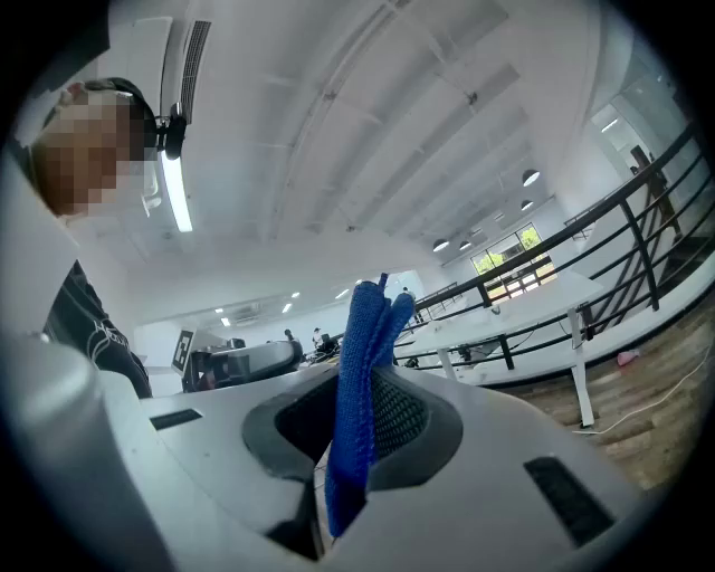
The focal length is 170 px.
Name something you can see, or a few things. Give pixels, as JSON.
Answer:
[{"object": "cloth", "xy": [363, 369]}]

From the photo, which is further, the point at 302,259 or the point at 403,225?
the point at 403,225

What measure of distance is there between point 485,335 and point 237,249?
4233 millimetres

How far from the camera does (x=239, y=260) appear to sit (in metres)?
3.167

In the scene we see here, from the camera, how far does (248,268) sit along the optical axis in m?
3.248

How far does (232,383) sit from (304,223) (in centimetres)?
432.2

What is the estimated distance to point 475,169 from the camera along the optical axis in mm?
3911

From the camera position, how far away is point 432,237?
23.468 feet

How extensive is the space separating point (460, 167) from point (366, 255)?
387.1cm

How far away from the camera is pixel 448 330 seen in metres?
1.231

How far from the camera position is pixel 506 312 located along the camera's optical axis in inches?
35.01

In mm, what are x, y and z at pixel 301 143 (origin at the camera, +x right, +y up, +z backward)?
(-812, 1975, -1895)

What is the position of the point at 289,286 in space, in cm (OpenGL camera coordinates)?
(-157.7, -5.0, -369.4)

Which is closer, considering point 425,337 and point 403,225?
point 425,337

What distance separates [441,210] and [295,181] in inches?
205.28

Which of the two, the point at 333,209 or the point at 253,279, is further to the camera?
the point at 333,209

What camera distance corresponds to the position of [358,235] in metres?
5.230

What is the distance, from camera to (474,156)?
3481mm
